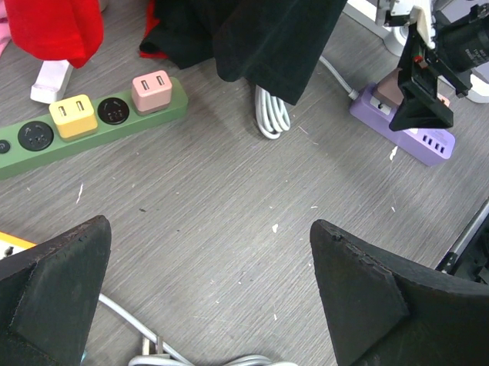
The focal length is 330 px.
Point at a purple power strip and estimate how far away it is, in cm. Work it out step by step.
Pixel: (429, 143)
Opposite edges: (359, 97), (449, 156)
Span in the image = √((449 - 359)² + (156 - 97)²) = 108 px
Physical span ≈ 16.0 cm
Depth = focal length · physical span / span in the image = 330 · 16.0 / 108 = 48.9 cm
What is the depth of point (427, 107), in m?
0.389
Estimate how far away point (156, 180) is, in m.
0.410
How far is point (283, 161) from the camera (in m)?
0.457
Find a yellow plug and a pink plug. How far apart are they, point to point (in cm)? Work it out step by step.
Yellow plug: at (71, 111), depth ≈ 33.2 cm
Pink plug: at (152, 84), depth ≈ 35.9 cm
Difference across the image ≈ 8.4 cm
Depth difference = 35.9 - 33.2 = 2.7 cm
Total distance = √(difference across the image² + depth difference²) = √(8.4² + 2.7²) = 8.8 cm
